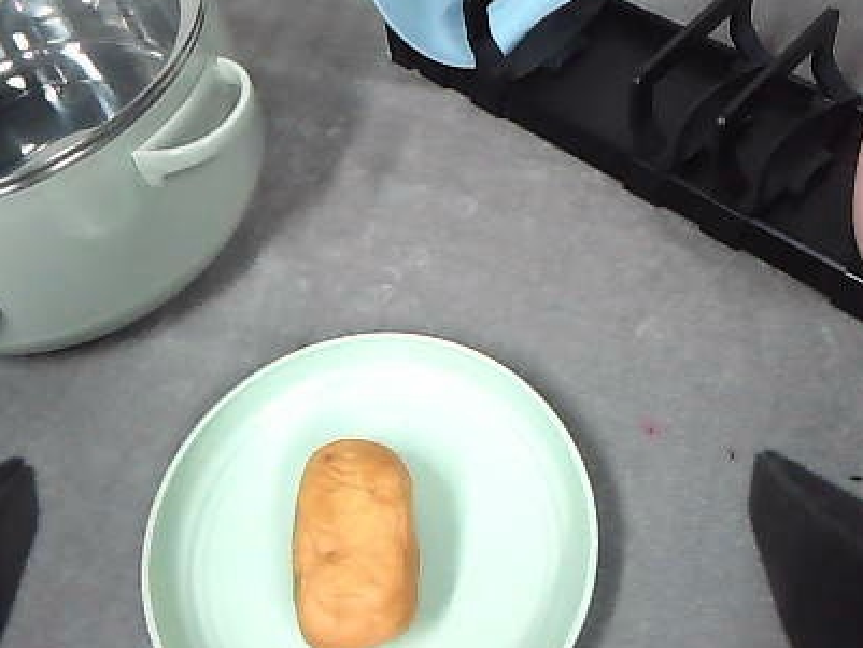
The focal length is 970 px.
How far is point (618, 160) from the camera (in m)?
0.548
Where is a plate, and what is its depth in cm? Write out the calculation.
Pixel: (500, 483)
Edge pixels: (143, 553), (597, 553)
Apparent size = 597 - 143 = 454 px
Real size ≈ 19.8 cm
Depth = focal length · real size / apparent size = 970 · 19.8 / 454 = 42.3 cm
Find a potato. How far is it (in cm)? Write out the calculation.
Pixel: (354, 524)
Edge pixels: (293, 547), (416, 547)
Apparent size = 416 - 293 = 123 px
Real size ≈ 5.0 cm
Depth = focal length · real size / apparent size = 970 · 5.0 / 123 = 39.4 cm
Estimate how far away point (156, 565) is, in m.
0.434
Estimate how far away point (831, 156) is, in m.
0.530
